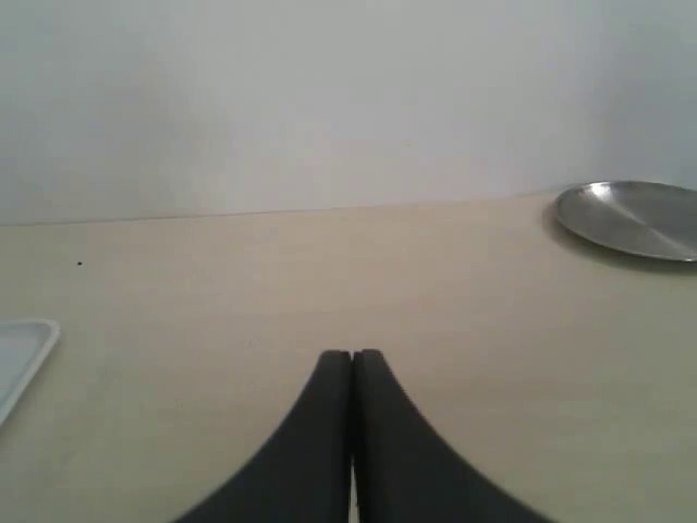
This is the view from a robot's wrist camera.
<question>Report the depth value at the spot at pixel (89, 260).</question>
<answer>583 millimetres</answer>
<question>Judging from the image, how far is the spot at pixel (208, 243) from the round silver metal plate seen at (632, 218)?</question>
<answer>474 millimetres</answer>
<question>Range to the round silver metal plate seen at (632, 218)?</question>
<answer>599 millimetres</answer>
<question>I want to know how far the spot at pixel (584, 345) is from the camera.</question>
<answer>428 millimetres</answer>
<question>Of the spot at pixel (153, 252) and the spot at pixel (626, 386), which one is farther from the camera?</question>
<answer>the spot at pixel (153, 252)</answer>
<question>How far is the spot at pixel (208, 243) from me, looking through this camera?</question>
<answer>611 millimetres</answer>
